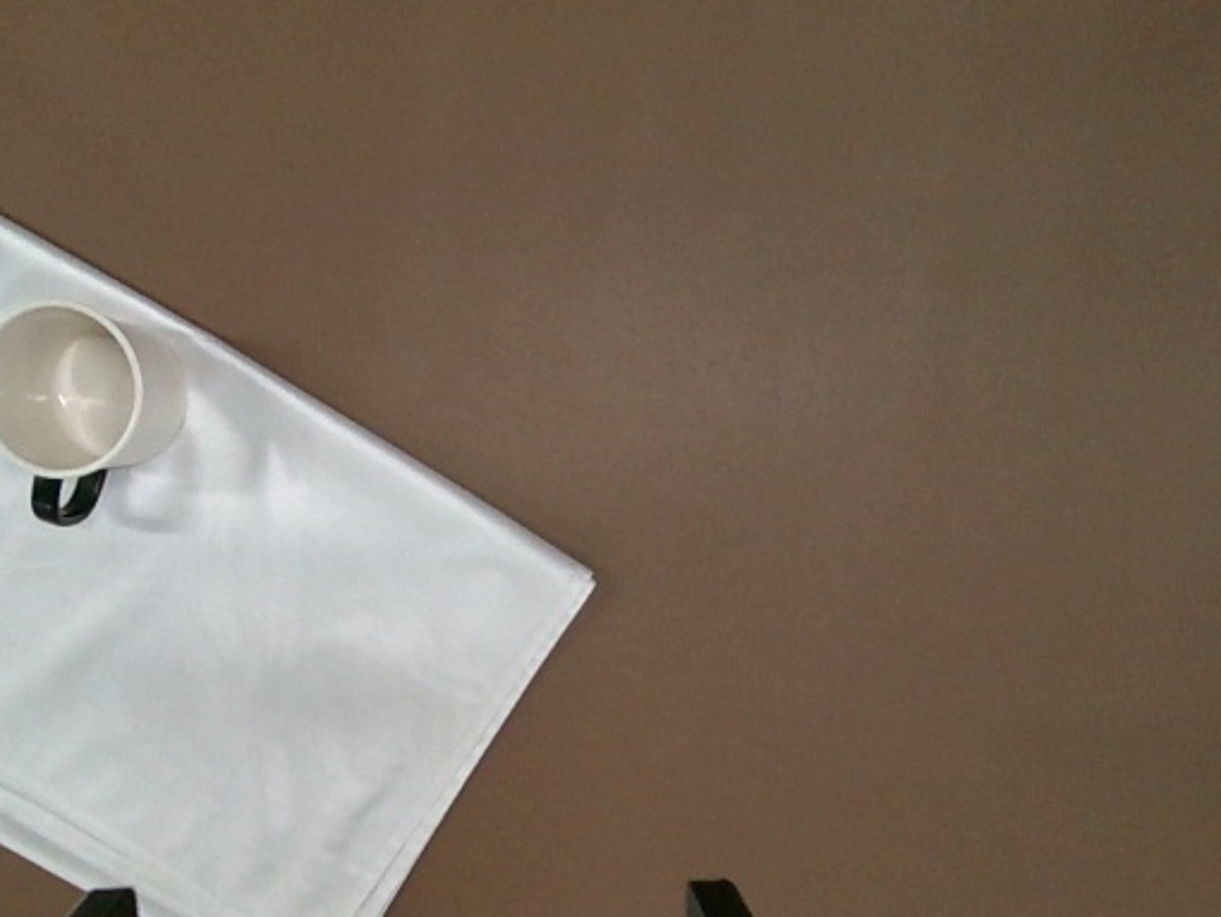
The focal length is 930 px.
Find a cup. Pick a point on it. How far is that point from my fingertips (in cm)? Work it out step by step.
Where the fingertips would meet: pixel (416, 896), depth ~ 16.4 cm
Cup: pixel (80, 389), depth ~ 57.7 cm
Ahead = object depth - fingertip depth = 57.7 - 16.4 = 41.3 cm
Right of the fingertips ~ -23.8 cm
Down from the fingertips ~ -16.6 cm
Distance = sqrt(ahead**2 + right**2 + down**2) = sqrt(41.3**2 + (-23.8)**2 + (-16.6)**2) = 50.5 cm
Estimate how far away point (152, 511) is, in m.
0.584
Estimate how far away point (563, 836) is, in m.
0.603
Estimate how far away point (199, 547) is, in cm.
58.5
